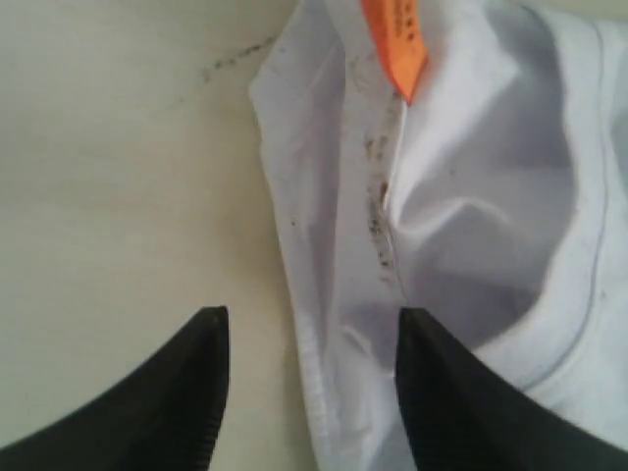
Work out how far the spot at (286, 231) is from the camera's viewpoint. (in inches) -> 7.8
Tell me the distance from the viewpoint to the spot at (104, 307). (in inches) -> 8.3
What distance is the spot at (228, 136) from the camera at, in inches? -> 7.8
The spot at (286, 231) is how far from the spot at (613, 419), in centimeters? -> 13.0
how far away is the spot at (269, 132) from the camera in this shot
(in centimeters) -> 19.7
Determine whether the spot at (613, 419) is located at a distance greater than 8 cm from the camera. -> yep
